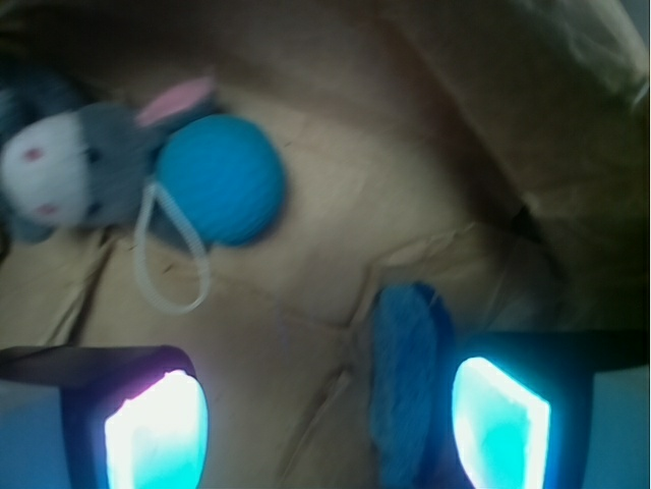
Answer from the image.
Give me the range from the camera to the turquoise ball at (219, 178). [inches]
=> Approximately 3.7 in.
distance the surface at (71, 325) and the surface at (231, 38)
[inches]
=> Approximately 4.9 in.
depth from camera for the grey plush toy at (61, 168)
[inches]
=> Approximately 3.3 in.
